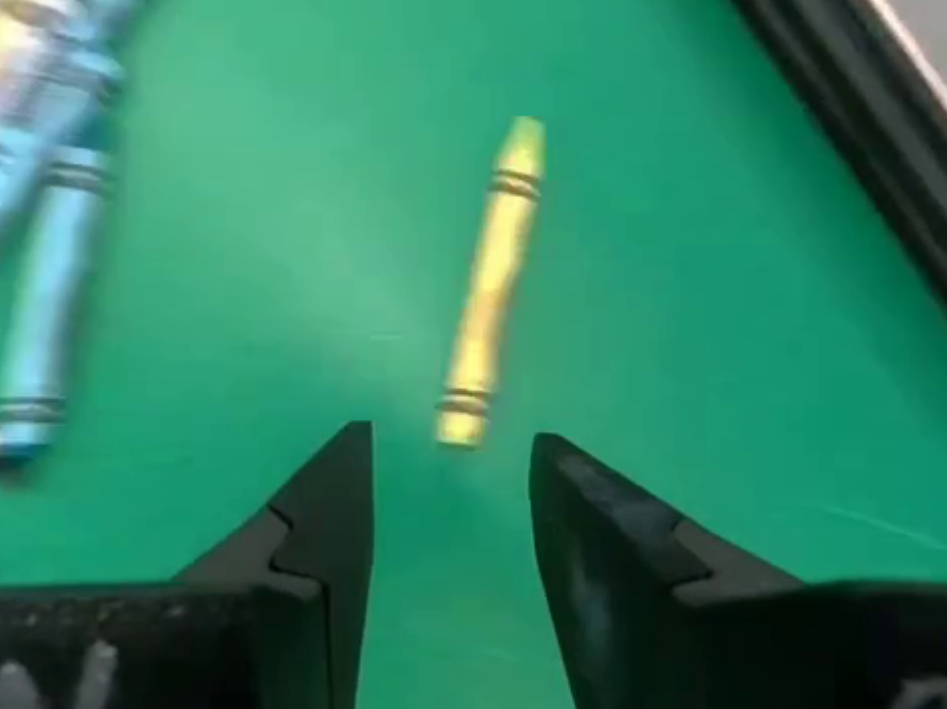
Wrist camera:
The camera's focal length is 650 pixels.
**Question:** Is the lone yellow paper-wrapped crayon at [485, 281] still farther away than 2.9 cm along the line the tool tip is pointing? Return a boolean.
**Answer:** true

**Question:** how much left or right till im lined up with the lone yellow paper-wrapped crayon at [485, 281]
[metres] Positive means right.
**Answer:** 0.012

